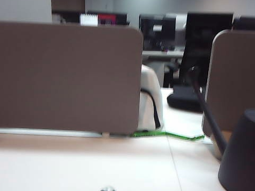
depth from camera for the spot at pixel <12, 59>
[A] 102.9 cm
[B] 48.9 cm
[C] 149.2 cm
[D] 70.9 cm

[D]

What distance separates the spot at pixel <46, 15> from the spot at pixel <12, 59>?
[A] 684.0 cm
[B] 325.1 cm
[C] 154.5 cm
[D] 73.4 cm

[C]

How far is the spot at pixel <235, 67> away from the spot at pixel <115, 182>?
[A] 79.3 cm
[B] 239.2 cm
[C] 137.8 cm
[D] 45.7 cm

[D]

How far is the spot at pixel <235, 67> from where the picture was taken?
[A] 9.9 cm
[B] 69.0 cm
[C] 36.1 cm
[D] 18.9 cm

[B]

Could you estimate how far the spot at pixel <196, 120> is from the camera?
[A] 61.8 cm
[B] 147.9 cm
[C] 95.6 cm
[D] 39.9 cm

[C]

